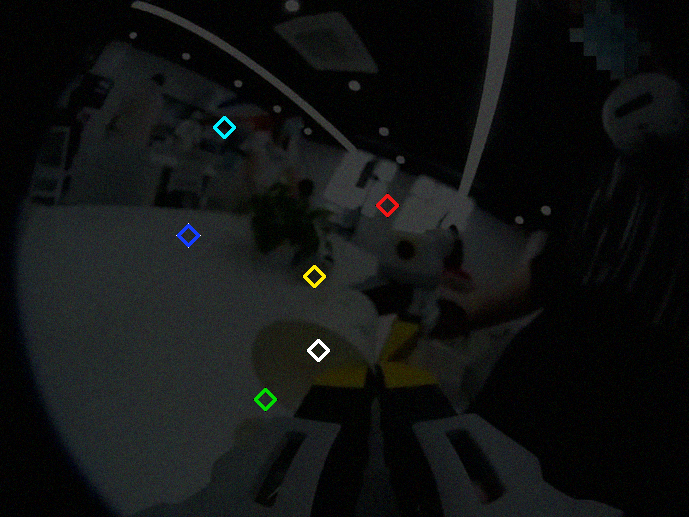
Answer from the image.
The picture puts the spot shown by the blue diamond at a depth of 68.8 cm.
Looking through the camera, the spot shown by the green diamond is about 32.4 cm away.
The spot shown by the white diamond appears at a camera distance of 10.1 cm.
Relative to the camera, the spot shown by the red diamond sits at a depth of 597.2 cm.
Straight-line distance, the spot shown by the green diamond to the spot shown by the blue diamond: 72.7 cm.
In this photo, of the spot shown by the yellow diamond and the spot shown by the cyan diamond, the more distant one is the spot shown by the cyan diamond.
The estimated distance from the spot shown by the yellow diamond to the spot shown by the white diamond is 79.9 cm.
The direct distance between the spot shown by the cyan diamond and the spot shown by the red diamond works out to 460.2 cm.
